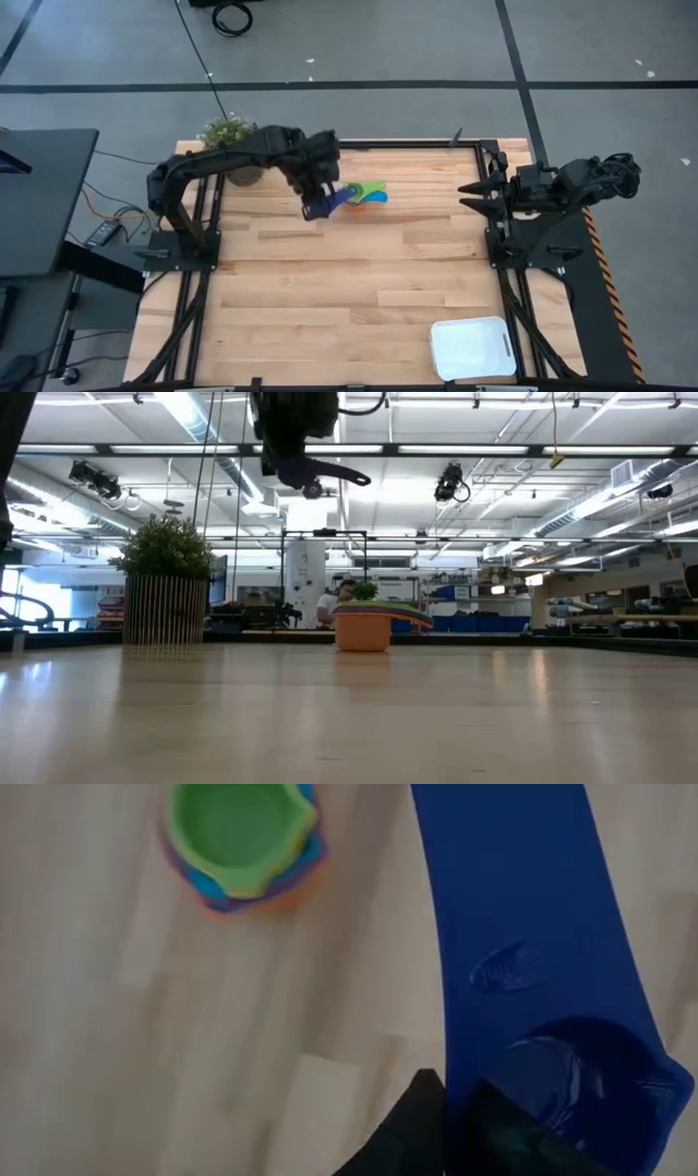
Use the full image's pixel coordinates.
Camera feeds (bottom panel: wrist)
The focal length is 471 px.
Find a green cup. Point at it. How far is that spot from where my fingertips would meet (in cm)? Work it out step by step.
Where the fingertips would meet: at (457, 1099), depth ~ 11.0 cm
Green cup: at (241, 818), depth ~ 23.7 cm
Ahead = object depth - fingertip depth = 23.7 - 11.0 = 12.7 cm
Right of the fingertips ~ -9.8 cm
Down from the fingertips ~ -12.1 cm
Total distance = sqrt(ahead**2 + right**2 + down**2) = sqrt(12.7**2 + (-9.8)**2 + (-12.1)**2) = 20.1 cm
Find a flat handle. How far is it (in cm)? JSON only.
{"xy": [506, 898], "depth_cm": 10.8}
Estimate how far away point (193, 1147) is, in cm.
30.2
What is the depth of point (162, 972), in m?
0.290
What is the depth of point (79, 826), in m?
0.276
